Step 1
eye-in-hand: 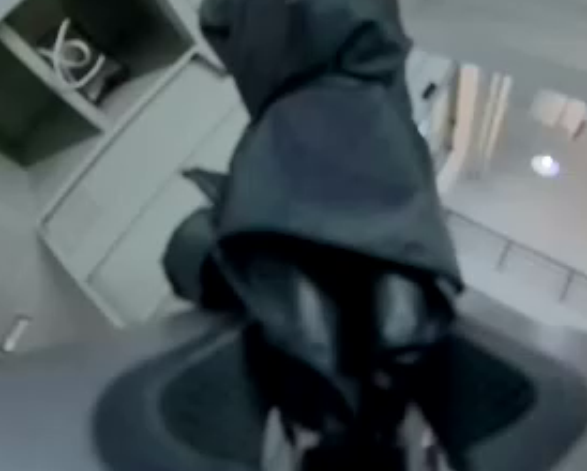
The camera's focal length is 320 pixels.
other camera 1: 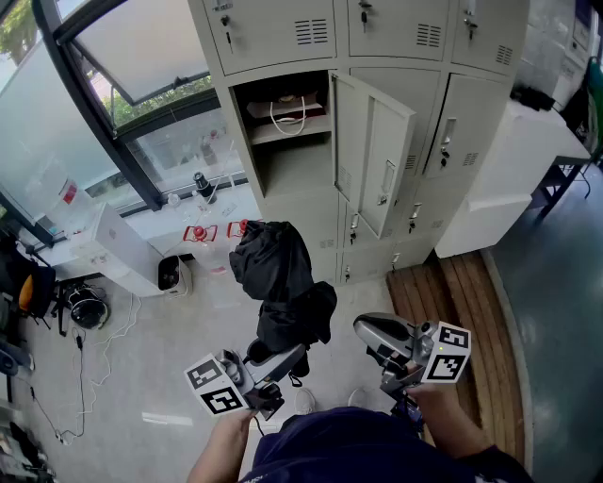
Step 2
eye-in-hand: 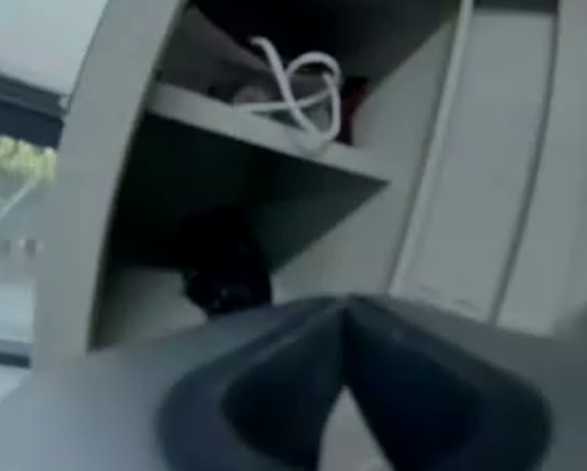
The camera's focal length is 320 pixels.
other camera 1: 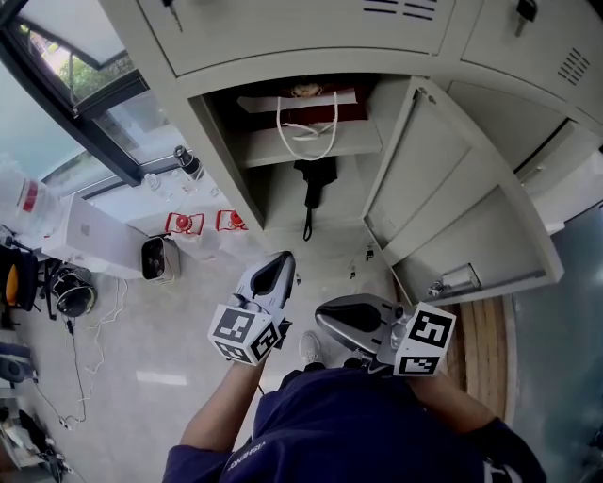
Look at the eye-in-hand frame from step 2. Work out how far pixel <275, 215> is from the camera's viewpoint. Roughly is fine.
52 centimetres

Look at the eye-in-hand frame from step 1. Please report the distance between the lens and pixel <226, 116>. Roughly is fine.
48 centimetres

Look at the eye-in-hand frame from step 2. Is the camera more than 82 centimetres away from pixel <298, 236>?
No

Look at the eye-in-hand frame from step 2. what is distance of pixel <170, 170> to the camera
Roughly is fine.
55 centimetres

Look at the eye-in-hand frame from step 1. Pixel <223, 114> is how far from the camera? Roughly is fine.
47 centimetres

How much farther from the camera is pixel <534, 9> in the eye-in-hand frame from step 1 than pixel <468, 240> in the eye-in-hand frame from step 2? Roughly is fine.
85 centimetres

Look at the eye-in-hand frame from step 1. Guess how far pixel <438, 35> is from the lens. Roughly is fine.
148 centimetres

